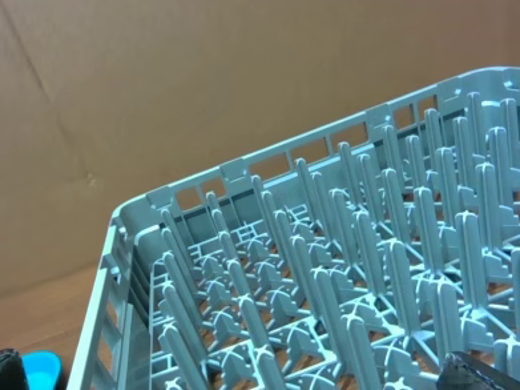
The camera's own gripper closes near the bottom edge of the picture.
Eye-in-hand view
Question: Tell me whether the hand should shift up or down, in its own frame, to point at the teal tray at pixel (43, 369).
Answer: In the end effector's frame, the vertical direction toward the teal tray at pixel (43, 369) is down.

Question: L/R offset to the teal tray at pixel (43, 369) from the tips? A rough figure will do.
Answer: I need to move sideways to line up with the teal tray at pixel (43, 369), and the move is 190 millimeters left.

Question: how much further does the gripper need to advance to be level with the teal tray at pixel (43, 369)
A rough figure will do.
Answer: The teal tray at pixel (43, 369) lies ahead of the gripper tips, along the gripper axis, by 255 millimeters.

